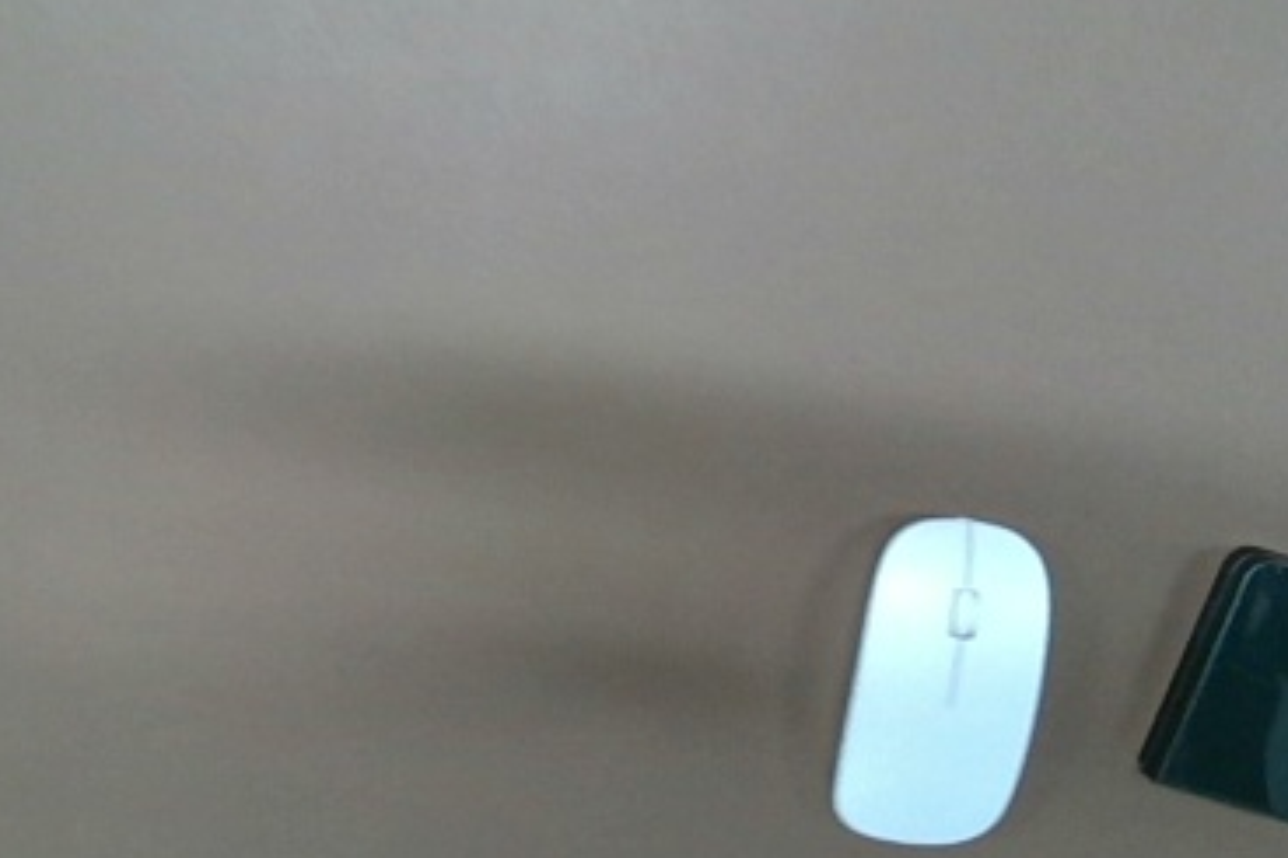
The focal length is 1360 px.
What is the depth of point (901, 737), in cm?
43.6
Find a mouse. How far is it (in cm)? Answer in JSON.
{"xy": [957, 625], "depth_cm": 42.8}
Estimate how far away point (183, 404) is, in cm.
43.4
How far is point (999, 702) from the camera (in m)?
0.434
